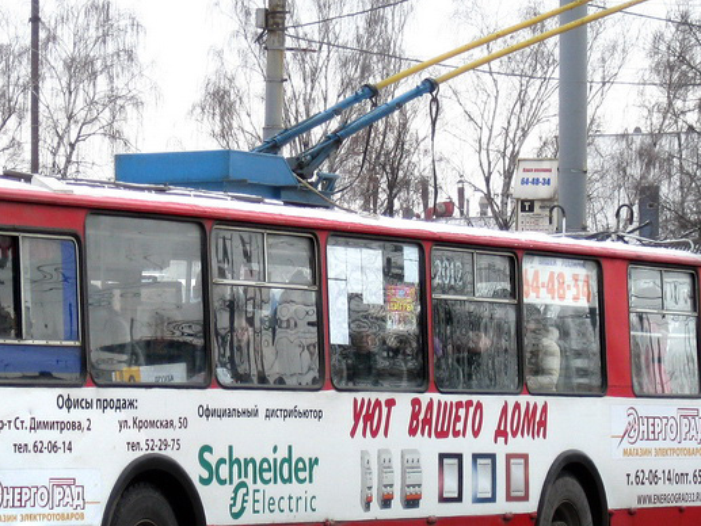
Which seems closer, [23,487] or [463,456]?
[23,487]

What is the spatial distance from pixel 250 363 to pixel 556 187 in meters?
9.68

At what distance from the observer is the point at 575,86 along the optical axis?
20.6 metres

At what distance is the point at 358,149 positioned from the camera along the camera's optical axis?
45.6m

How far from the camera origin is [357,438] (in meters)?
13.2

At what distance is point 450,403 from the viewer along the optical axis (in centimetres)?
1413

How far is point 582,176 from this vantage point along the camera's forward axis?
20.6 metres

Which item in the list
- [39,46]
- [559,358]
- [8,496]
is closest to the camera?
[8,496]

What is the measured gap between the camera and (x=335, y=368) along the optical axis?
13022 millimetres

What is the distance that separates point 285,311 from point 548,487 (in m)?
3.49

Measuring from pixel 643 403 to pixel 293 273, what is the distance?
190 inches

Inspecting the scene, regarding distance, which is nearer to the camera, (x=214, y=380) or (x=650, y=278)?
(x=214, y=380)

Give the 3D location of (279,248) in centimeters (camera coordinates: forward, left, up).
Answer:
(1258, 45, 9)

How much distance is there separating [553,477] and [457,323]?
1721 millimetres

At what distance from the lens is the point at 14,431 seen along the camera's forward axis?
10.2 metres

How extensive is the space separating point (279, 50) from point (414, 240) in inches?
288

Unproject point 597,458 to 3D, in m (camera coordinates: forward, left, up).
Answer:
(15.80, -1.94, -1.54)

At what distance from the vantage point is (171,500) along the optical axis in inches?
457

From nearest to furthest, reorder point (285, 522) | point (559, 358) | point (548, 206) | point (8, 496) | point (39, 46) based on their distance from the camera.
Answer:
1. point (8, 496)
2. point (285, 522)
3. point (559, 358)
4. point (548, 206)
5. point (39, 46)

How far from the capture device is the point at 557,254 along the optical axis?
1556 cm

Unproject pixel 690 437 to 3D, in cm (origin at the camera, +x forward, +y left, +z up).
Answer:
(1710, -289, -148)

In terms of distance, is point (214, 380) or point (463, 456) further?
point (463, 456)

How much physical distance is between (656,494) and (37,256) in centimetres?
765
